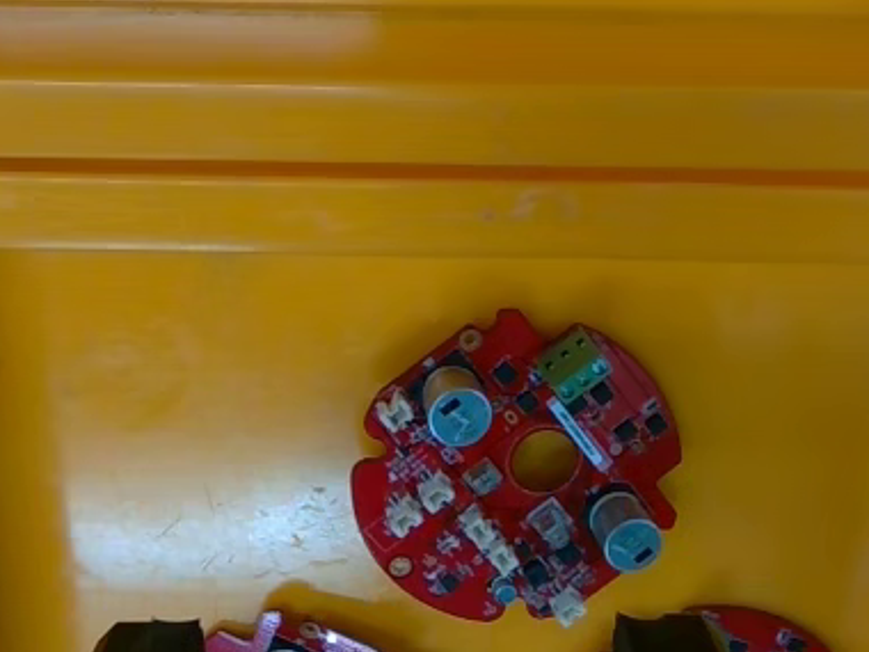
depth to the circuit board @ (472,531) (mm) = 247
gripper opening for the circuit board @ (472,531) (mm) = 90
